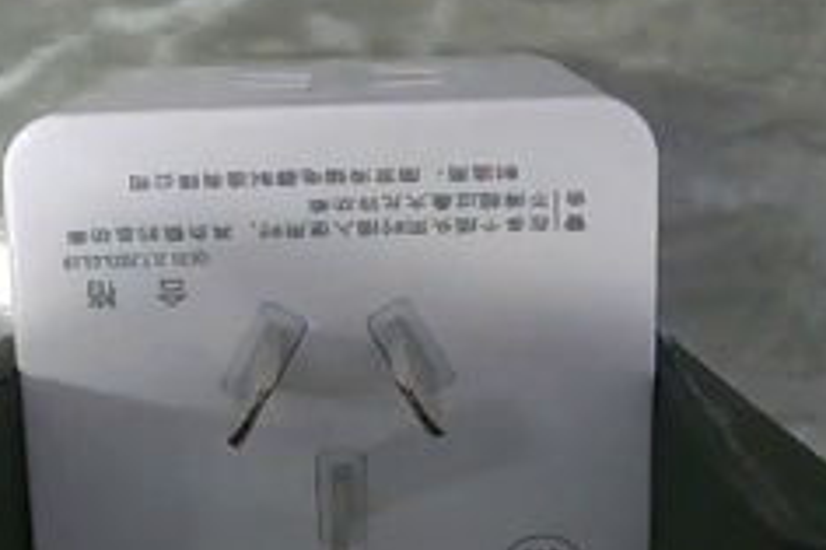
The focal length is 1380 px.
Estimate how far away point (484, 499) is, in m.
0.13
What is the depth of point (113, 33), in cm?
19.7
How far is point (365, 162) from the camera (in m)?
0.12
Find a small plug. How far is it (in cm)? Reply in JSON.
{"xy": [418, 362], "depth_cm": 12.4}
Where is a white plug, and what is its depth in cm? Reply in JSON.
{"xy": [341, 299], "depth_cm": 12.6}
